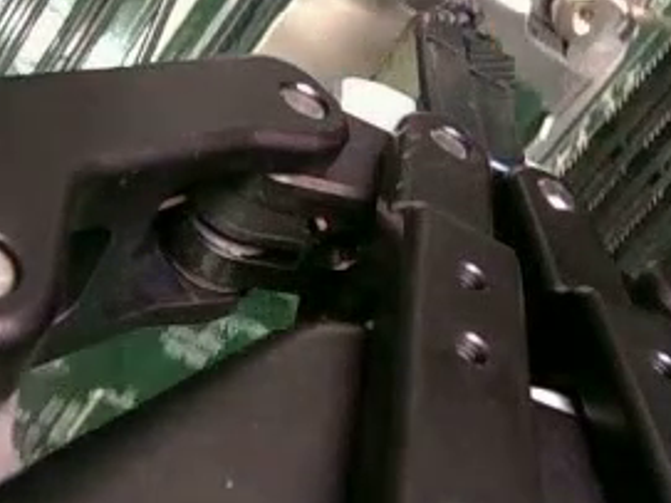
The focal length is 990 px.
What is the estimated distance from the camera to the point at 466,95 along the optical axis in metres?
0.147

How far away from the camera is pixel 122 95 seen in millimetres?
99

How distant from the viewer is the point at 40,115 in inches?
3.52

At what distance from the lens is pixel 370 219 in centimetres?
11.7

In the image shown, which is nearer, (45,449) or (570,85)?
(570,85)

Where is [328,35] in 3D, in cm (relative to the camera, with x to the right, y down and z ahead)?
(-0.1, -3.7, 16.4)

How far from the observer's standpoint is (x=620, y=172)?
18.9cm

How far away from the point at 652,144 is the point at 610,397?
10.3cm

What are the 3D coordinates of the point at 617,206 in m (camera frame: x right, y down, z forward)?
(0.056, -0.009, 0.193)

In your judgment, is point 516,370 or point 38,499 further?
point 516,370

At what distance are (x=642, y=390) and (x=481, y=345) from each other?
0.018 m

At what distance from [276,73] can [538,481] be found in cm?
6.1

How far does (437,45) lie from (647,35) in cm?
4.8

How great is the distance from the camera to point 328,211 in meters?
0.116

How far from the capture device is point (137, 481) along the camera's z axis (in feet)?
0.223

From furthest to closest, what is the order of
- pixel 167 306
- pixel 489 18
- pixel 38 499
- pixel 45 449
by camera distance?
1. pixel 45 449
2. pixel 489 18
3. pixel 167 306
4. pixel 38 499

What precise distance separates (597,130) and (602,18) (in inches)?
0.97

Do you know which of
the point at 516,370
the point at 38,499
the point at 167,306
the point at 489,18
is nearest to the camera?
the point at 38,499

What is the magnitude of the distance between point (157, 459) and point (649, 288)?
0.074 m

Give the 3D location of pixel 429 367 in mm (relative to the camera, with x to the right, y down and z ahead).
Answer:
(8, 9, 81)

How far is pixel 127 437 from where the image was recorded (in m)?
0.072

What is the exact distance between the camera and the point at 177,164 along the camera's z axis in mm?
98

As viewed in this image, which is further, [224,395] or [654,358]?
[654,358]
